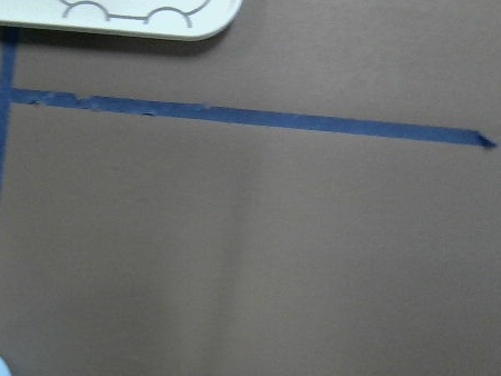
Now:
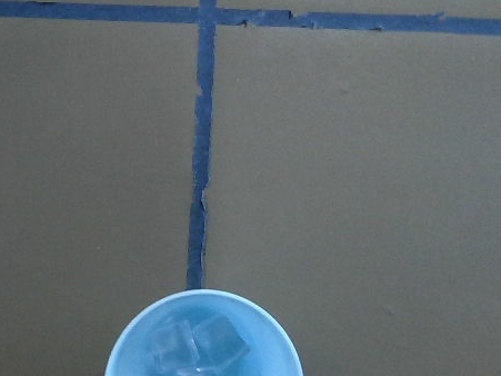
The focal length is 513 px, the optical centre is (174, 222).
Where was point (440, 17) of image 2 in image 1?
[204, 106]
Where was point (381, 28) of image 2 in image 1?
[152, 113]
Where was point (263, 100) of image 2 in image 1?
[45, 171]
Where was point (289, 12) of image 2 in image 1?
[74, 95]
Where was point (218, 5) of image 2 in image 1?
[14, 85]
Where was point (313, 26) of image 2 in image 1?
[94, 108]
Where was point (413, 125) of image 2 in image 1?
[171, 200]
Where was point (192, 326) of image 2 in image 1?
out of view
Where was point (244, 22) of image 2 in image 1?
[35, 102]
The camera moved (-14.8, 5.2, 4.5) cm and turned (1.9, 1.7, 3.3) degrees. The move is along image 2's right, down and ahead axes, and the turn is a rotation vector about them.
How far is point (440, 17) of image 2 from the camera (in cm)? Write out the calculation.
Match in image 1: (204, 106)
Lens distortion: small
With the camera's turn undone = (204, 106) rotated by (-1.9, -1.7, -3.3) degrees = (182, 123)
Parallax in x = 182 − 440 = -258 px
Pixels from centre = 182 − 174 = 8 px
Depth = (focal length × move right − pixels from centre × move ahead) / parallax = (513 × (-14.8) − 8 × 4.5) / (-258) = (-7592.4 − 36) / (-258) = -7628.4 / (-258) = 29.6 cm
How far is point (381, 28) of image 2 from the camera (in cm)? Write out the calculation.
Match in image 1: (152, 113)
Lens distortion: small
With the camera's turn undone = (152, 113) rotated by (-1.9, -1.7, -3.3) degrees = (131, 132)
Parallax in x = 131 − 381 = -250 px
Pixels from centre = 131 − 174 = -43 px
Depth = (focal length × move right − pixels from centre × move ahead) / parallax = (513 × (-14.8) − (-43) × 4.5) / (-250) = (-7592.4 − (-193.5)) / (-250) = -7398.9 / (-250) = 29.6 cm
